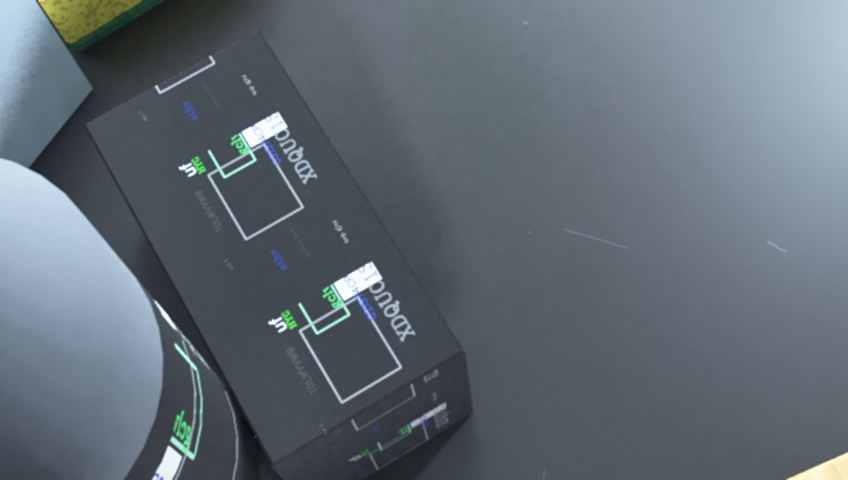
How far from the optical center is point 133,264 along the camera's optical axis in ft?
1.461

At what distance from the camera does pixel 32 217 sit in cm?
23.1

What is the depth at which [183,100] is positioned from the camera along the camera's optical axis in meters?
0.386

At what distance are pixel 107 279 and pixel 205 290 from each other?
0.401ft

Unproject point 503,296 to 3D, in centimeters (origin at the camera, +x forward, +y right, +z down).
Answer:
(43.2, 2.7, 1.9)

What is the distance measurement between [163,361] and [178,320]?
0.165 meters

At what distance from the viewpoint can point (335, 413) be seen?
1.141 ft

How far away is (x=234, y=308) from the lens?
1.184ft

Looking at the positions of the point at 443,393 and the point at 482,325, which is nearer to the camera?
the point at 443,393

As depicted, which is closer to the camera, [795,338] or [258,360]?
[258,360]

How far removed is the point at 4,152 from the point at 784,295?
0.271m

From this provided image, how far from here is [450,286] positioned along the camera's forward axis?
0.434 m

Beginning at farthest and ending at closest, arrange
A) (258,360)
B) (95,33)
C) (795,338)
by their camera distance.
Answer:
1. (95,33)
2. (795,338)
3. (258,360)

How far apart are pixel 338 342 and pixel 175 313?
103 mm

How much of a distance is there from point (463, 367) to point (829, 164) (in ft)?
0.533

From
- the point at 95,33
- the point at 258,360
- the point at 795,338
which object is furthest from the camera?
the point at 95,33

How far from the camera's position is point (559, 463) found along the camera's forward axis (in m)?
0.410

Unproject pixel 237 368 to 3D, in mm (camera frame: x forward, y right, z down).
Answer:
(354, -52, 36)

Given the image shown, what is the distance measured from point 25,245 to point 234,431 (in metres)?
0.131

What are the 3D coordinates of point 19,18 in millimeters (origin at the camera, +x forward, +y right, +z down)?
(413, -131, -72)

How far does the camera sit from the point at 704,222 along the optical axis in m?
0.436

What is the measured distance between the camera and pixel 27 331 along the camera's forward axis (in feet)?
0.720

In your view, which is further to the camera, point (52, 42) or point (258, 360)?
point (52, 42)
